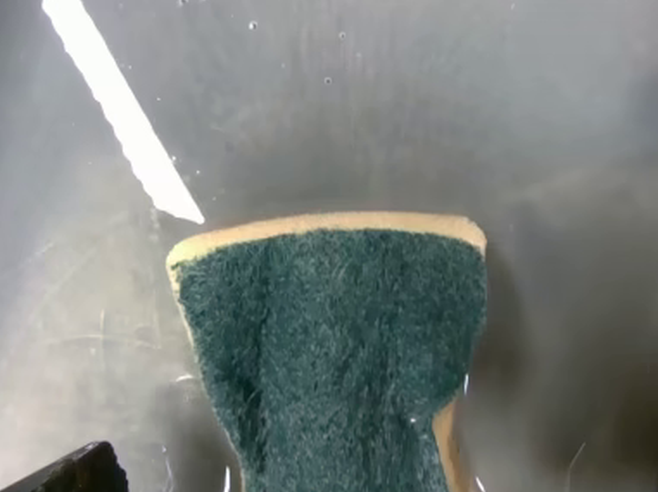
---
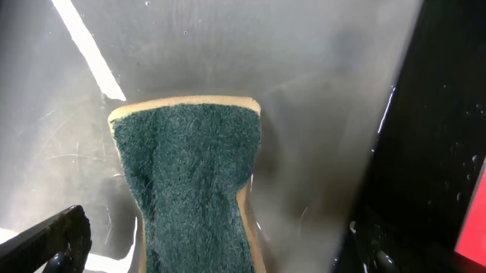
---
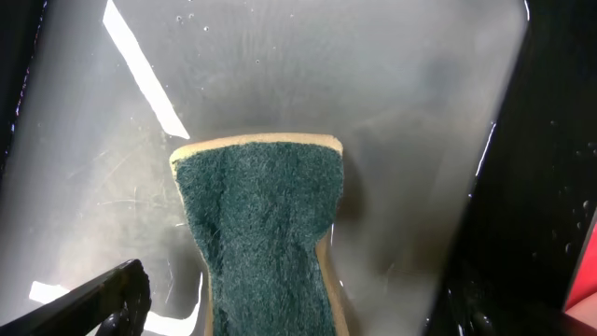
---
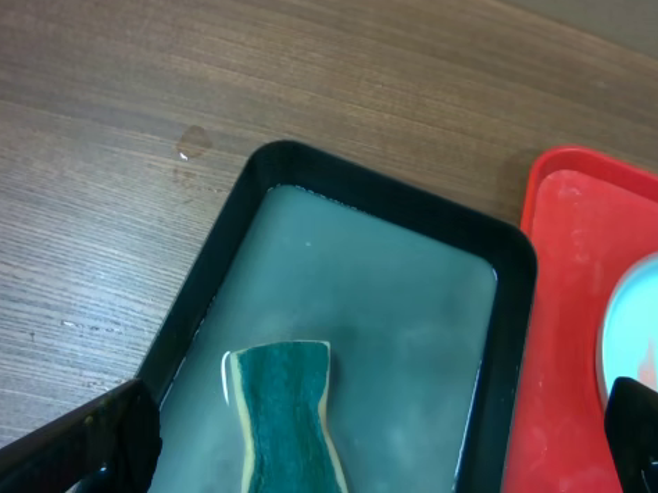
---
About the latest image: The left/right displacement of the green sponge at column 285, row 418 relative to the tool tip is 2 inches to the left.
